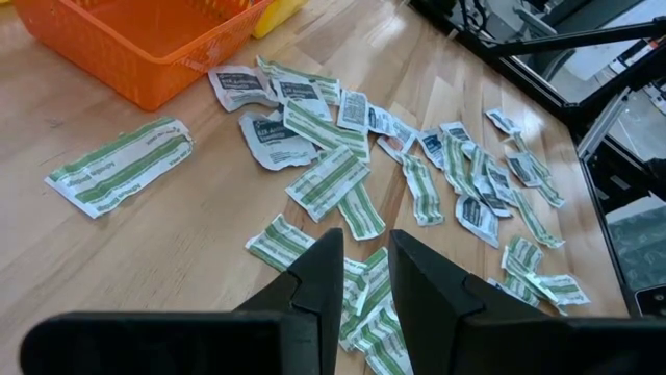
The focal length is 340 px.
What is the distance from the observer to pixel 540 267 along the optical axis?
35.8cm

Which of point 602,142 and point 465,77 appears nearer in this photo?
point 465,77

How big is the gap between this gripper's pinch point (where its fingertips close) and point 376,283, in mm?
140

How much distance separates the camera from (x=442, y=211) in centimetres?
33.0

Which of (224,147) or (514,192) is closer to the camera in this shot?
(224,147)

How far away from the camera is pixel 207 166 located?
234mm

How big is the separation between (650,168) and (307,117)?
32.47 inches

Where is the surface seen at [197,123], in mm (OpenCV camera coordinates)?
(-102, -50, 249)

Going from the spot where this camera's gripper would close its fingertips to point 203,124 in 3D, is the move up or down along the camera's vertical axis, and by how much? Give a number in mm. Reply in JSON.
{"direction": "up", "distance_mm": 68}

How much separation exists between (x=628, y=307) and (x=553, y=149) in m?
0.286

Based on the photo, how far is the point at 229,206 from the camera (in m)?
0.224

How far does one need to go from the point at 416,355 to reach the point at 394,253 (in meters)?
0.026

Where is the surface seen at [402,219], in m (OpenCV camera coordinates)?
(0.059, 0.025, 0.298)

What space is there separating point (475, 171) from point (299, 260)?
0.363 meters

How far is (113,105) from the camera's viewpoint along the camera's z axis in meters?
0.224

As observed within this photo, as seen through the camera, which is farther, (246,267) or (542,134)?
(542,134)

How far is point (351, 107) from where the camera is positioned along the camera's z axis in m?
0.349

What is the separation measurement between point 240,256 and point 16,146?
135mm

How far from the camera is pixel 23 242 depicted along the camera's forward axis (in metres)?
0.161

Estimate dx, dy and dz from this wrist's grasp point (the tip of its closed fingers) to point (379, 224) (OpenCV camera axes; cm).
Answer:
(2.6, 0.9, 16.7)

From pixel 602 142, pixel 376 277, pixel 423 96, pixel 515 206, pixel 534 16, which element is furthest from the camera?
pixel 534 16

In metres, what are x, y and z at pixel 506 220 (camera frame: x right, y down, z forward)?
(0.193, 0.034, 0.378)

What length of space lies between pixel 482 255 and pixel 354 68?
0.254 metres

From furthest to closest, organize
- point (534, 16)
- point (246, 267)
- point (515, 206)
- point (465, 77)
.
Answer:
point (534, 16) → point (465, 77) → point (515, 206) → point (246, 267)

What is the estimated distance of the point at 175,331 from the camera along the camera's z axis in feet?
0.112

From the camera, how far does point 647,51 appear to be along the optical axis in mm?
640

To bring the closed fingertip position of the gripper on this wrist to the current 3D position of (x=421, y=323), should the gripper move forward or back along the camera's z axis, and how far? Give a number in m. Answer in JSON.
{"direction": "back", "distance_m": 0.034}
